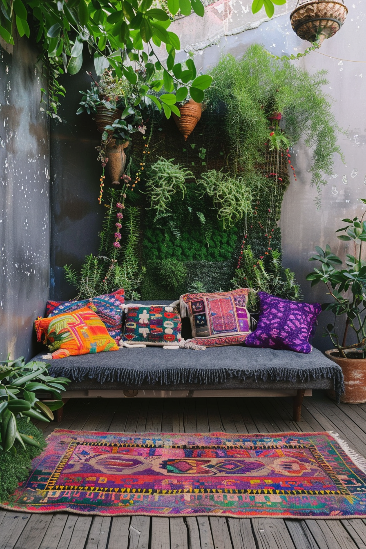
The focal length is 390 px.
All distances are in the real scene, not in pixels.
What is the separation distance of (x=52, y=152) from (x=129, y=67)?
1933mm

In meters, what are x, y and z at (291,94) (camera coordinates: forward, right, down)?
(2.96, 0.83, -1.37)

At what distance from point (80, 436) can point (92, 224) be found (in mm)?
1633

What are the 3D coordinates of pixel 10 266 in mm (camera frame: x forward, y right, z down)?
(2344, -1040, -46)

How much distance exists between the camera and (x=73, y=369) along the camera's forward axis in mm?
2342

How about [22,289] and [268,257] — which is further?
[268,257]

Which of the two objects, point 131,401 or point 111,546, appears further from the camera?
point 131,401

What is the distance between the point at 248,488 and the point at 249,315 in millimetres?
1378

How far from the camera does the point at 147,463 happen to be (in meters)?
1.98

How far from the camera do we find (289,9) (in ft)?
10.6

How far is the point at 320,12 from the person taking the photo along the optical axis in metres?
2.66

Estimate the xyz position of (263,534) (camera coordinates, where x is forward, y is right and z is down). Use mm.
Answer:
(1535, 317, 1026)

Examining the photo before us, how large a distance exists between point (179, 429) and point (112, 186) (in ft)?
6.26

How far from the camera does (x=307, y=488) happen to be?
1.80 meters

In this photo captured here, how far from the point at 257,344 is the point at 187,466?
3.44 ft

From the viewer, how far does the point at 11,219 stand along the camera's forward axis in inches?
93.5

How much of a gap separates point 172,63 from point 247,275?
85.3 inches

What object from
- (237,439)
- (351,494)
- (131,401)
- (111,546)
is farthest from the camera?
(131,401)

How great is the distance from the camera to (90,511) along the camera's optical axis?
1.63 meters

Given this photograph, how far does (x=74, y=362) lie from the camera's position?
239 centimetres

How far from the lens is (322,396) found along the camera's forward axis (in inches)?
119

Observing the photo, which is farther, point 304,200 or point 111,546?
point 304,200

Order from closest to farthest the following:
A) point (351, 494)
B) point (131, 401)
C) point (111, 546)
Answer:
point (111, 546) → point (351, 494) → point (131, 401)
